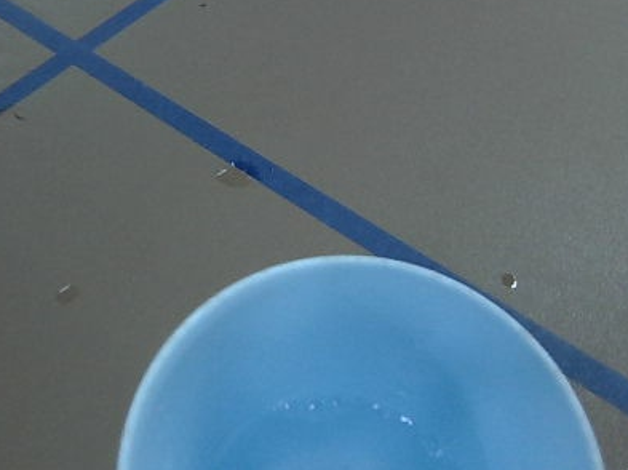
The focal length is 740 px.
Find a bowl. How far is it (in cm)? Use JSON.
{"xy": [349, 411], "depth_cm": 17.7}
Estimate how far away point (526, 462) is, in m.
0.136
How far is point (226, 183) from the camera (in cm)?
26.0
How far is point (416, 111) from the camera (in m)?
0.281
